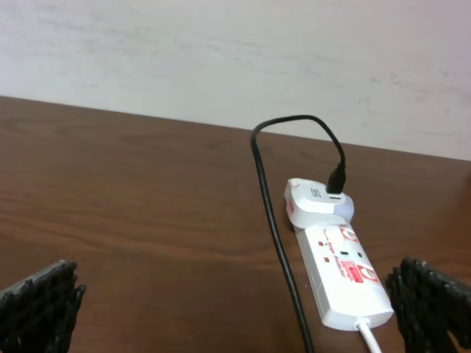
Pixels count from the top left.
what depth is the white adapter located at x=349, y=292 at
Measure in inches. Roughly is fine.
approx. 11 in

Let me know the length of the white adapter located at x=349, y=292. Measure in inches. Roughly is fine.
approx. 6 in

